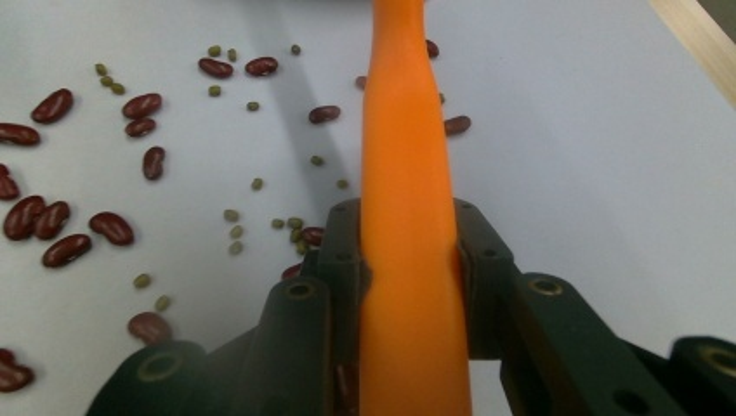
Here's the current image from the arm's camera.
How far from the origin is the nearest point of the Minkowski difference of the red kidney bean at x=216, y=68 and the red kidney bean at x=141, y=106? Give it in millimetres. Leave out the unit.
23

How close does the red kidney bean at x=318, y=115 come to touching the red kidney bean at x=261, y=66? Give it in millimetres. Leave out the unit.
28

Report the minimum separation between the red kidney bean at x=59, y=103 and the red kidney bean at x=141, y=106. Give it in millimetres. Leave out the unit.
20

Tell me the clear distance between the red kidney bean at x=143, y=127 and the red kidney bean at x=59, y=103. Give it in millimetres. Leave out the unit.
24

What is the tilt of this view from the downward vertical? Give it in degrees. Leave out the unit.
27

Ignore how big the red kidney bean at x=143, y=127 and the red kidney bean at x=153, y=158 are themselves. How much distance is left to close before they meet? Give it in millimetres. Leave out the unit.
8

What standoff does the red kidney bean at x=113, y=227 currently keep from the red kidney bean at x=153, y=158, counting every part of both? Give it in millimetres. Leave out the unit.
18

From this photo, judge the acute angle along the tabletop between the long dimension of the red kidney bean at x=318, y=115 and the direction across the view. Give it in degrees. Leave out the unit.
18

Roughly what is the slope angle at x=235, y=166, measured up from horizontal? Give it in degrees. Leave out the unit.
0

